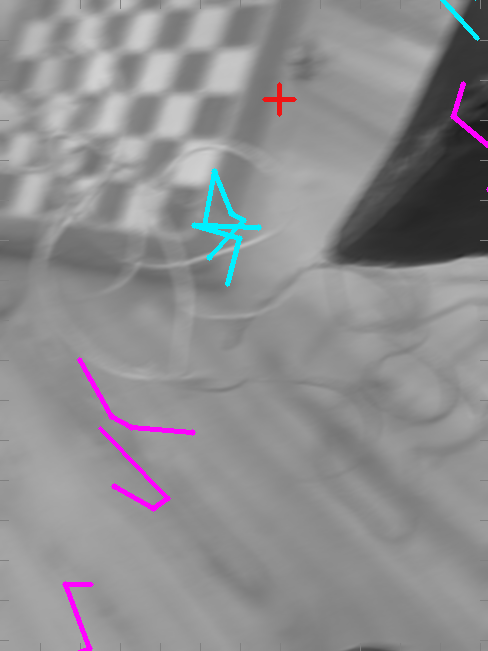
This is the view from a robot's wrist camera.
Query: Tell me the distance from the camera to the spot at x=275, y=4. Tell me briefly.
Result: About 21.8 inches from the camera.
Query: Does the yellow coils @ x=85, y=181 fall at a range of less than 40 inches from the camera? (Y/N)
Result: Y
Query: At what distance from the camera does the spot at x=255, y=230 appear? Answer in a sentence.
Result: The depth is 21.0 inches.
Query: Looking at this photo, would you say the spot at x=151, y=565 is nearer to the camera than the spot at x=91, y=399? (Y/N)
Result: Y
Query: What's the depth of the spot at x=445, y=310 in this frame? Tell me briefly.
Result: Looks like 17.4 inches.
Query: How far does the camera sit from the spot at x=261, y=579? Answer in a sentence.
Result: It's 17.6 inches away.
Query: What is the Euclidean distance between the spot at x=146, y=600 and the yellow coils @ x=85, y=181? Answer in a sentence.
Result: My estimate is 11.3 inches.
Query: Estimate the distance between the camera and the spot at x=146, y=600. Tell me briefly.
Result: About 19.1 inches.
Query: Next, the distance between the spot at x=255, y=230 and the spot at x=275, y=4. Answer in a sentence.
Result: They're about 5.5 inches apart.
